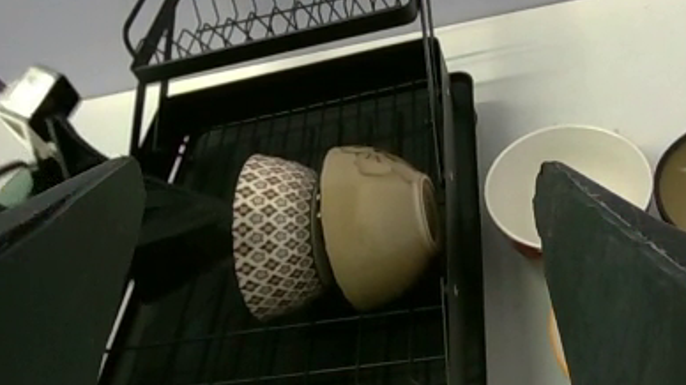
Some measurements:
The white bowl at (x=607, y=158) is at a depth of 519 mm.
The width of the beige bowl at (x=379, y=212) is 76 mm.
